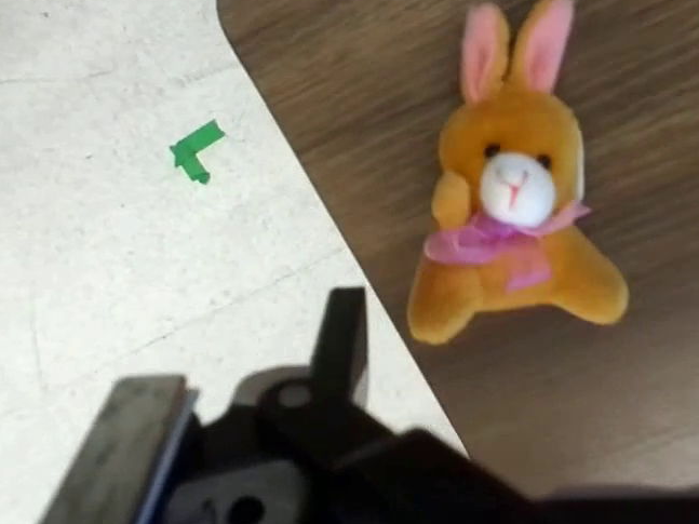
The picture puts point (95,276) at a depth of 44.3 in.
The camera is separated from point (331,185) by 8.8 in.
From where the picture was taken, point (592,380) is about 9.1 in away.
